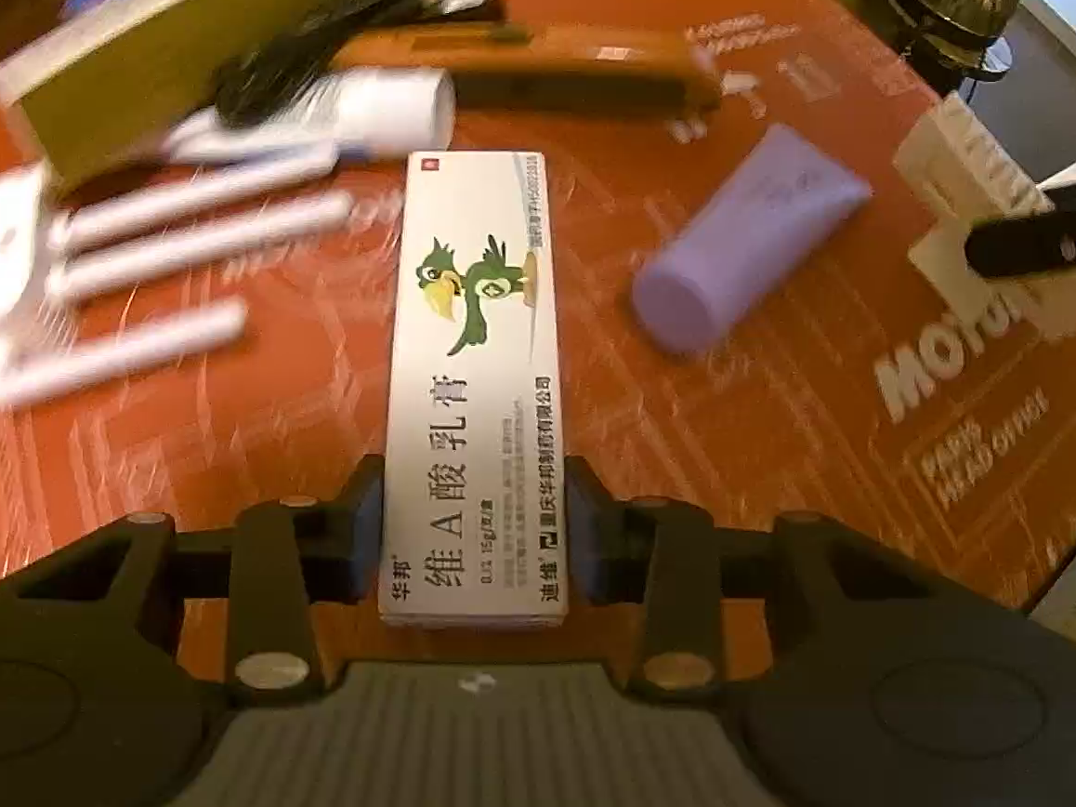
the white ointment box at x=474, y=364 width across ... 3.9 cm
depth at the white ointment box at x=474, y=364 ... 15.8 cm
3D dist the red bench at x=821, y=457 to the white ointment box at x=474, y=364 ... 10.2 cm
